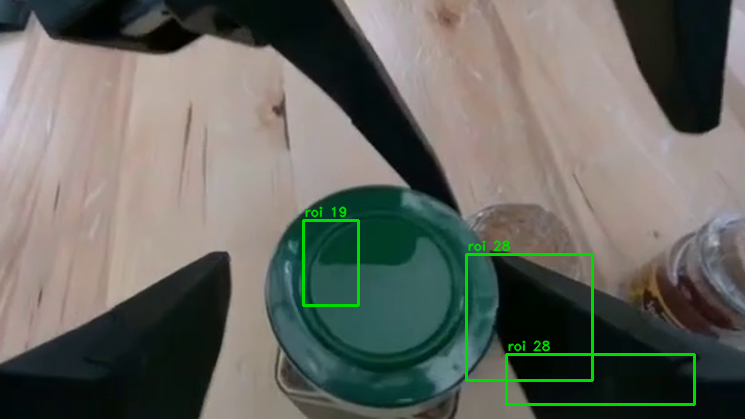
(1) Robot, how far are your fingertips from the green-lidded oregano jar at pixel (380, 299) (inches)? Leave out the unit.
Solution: 0.8
